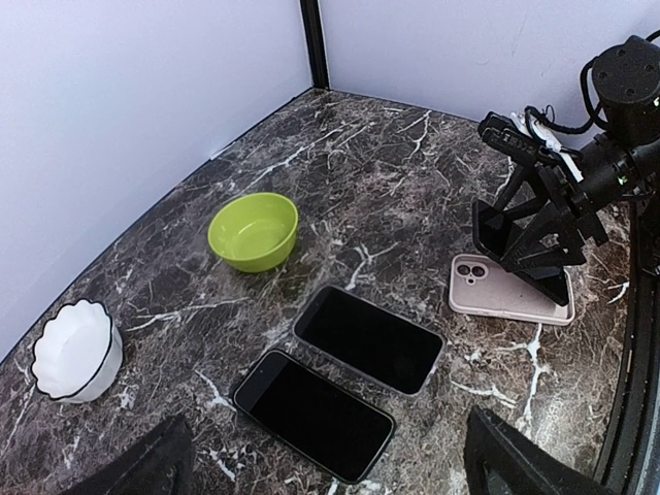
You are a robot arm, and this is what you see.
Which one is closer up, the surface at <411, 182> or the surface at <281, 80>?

The surface at <411, 182>

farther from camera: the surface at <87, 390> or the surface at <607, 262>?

The surface at <607, 262>

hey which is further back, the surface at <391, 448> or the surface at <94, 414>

The surface at <94, 414>

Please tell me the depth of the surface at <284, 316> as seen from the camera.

Roughly 389 mm

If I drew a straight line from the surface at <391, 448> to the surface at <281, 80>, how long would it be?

Roughly 742 mm

